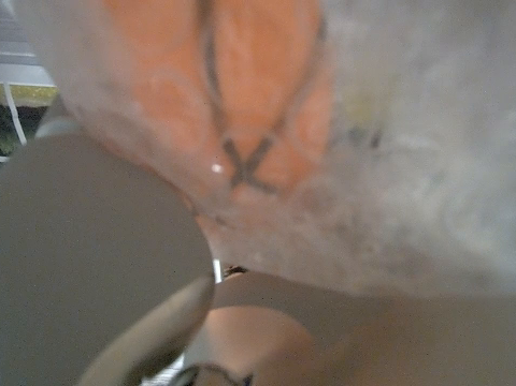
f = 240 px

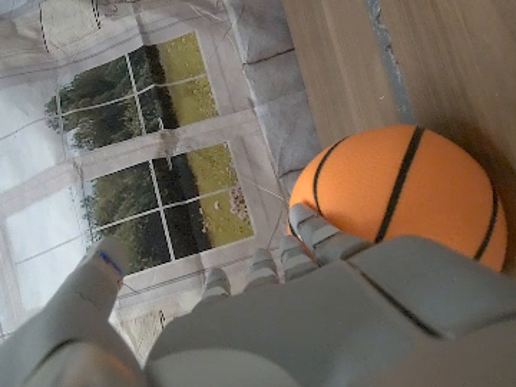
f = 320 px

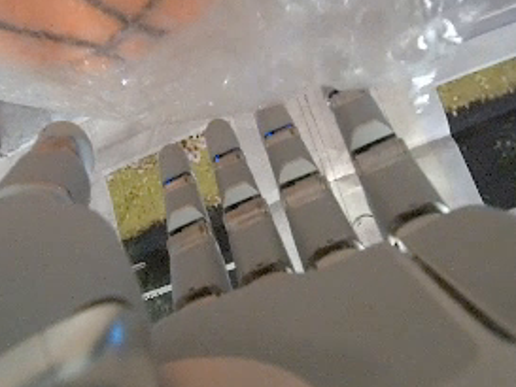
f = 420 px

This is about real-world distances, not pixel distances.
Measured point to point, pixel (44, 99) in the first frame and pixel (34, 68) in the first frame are 4.6 cm apart.
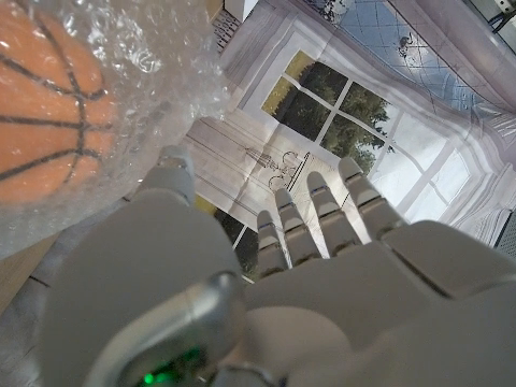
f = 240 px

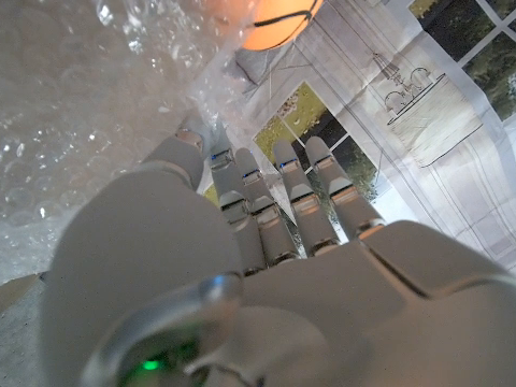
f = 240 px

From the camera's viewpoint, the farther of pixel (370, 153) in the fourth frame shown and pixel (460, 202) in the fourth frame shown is pixel (460, 202) in the fourth frame shown.
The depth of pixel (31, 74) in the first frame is 39.6 cm.
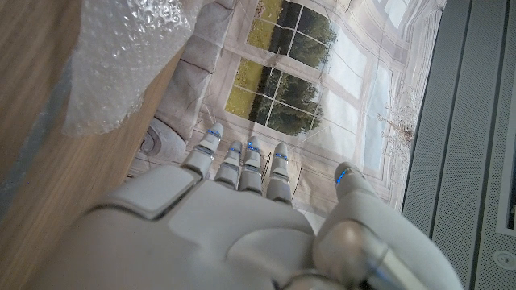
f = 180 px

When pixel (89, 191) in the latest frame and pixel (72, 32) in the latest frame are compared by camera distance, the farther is pixel (89, 191) in the latest frame.
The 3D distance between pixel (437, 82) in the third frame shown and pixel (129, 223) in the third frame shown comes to 33.6 cm.
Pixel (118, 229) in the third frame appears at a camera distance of 44.4 cm.
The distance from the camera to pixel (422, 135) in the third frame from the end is 49.2 cm.
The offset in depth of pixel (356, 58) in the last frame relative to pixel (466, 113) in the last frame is -63.9 cm.
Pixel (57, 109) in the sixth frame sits 20.3 cm from the camera.
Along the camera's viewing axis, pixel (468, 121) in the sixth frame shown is 123.7 cm out.
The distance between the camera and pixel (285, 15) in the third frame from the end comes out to 52.9 cm.
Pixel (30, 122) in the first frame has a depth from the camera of 42.2 cm.
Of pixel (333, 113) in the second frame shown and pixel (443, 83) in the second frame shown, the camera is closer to pixel (443, 83) in the second frame shown.
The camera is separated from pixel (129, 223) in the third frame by 44.1 cm.
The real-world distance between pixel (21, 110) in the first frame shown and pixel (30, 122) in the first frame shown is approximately 2.1 cm.
